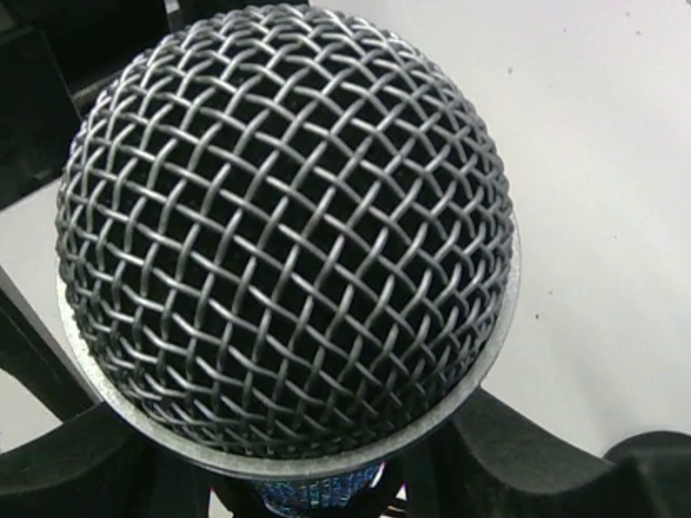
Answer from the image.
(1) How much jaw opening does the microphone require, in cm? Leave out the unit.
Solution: 6
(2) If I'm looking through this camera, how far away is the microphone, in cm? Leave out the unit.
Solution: 7
